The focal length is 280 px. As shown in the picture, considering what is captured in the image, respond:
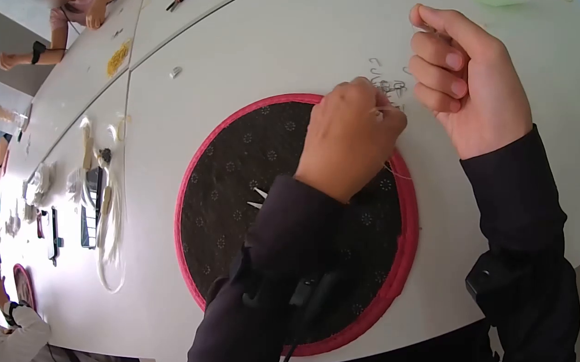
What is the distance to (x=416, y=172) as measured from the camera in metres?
0.266

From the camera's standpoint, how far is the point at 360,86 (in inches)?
8.76

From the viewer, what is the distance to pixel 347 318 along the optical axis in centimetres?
25.4

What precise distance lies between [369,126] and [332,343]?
0.214 m

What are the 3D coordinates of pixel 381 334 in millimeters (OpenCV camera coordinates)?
(92, 157, 246)

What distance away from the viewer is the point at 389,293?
0.245m

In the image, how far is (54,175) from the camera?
608mm

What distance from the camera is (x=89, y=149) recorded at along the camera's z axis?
0.515m

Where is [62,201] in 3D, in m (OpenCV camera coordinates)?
(-0.599, 0.050, 0.558)

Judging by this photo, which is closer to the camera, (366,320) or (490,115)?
(490,115)

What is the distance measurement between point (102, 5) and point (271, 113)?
36.75 inches

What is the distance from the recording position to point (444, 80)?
0.539ft

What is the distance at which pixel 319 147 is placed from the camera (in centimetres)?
21.0

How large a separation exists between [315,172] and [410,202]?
0.119 meters

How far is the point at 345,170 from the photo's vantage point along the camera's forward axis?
0.647ft

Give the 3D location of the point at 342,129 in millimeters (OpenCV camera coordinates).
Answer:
(39, -39, 208)

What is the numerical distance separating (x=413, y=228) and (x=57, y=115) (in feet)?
3.361

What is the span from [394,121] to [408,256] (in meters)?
0.130

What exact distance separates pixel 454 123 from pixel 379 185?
0.361ft
